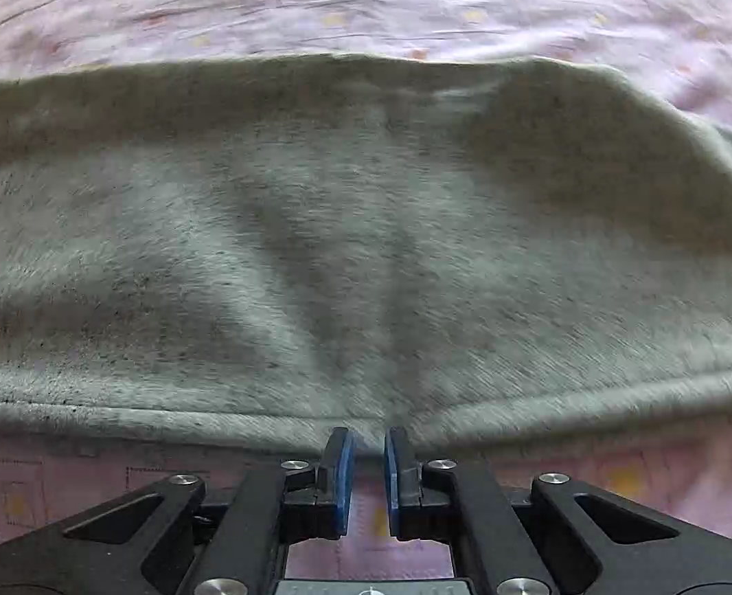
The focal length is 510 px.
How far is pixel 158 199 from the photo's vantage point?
210 mm

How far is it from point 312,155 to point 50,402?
5.93 inches

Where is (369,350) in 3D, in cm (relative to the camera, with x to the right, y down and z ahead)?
(0.1, 1.8, 17.4)

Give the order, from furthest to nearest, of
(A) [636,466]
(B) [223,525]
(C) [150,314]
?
(C) [150,314] → (A) [636,466] → (B) [223,525]

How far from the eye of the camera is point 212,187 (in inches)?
8.31

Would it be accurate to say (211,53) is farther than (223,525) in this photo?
Yes

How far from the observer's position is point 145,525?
69 millimetres

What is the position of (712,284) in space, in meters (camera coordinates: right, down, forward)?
(0.143, -0.007, 0.176)

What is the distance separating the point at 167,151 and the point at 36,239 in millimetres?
78

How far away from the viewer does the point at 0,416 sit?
173mm

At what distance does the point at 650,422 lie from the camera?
0.15m

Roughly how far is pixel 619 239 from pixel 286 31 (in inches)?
8.33

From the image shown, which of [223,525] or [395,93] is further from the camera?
[395,93]

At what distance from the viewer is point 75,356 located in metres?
0.18

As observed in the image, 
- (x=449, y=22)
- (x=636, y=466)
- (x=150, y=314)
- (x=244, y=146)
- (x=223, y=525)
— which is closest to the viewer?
(x=223, y=525)

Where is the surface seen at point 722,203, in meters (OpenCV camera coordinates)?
(0.160, -0.045, 0.186)

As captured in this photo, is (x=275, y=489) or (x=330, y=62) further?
(x=330, y=62)

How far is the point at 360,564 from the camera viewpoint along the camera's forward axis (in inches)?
5.84

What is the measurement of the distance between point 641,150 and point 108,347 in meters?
0.24

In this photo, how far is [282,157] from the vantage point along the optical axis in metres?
0.21

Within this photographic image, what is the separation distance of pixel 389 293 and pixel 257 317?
0.05 metres

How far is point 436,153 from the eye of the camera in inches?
8.23

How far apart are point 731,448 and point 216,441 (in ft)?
0.63
